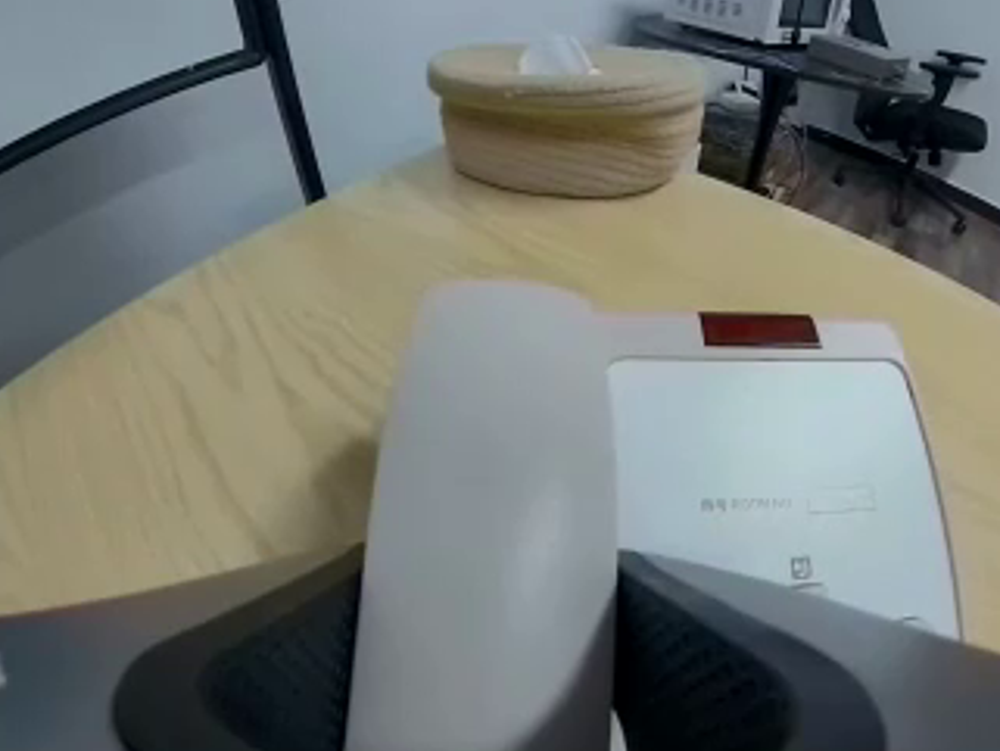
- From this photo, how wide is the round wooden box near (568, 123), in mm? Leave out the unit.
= 88
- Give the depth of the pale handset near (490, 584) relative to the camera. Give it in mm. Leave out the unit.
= 77
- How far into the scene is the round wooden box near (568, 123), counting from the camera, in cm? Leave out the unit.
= 29.8
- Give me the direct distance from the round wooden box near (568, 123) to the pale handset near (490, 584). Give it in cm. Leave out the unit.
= 29.3
